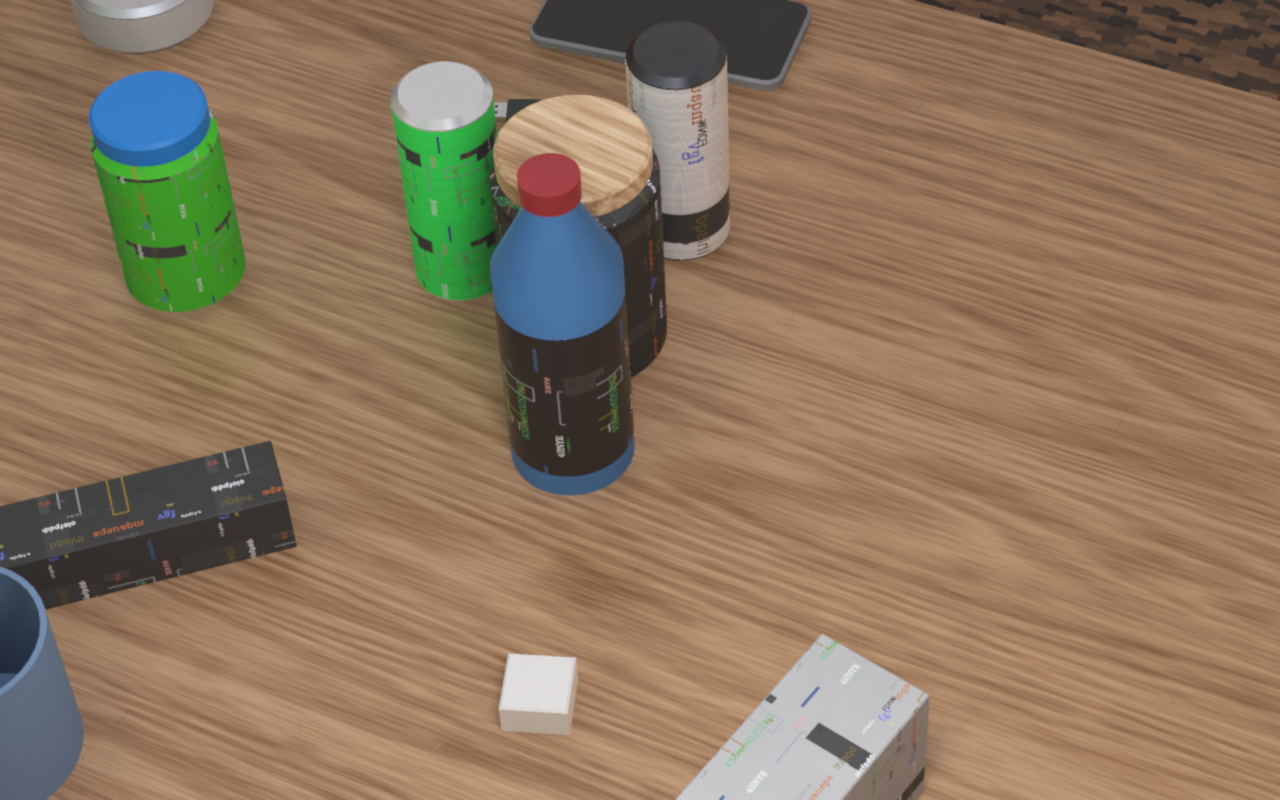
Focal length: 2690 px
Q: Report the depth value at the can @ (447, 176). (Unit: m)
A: Looking through the camera, the can @ (447, 176) is about 1.40 m away.
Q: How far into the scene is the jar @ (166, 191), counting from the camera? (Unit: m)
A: The distance from the camera to the jar @ (166, 191) comes out to 1.41 m.
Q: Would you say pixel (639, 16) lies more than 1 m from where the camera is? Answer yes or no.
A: Yes.
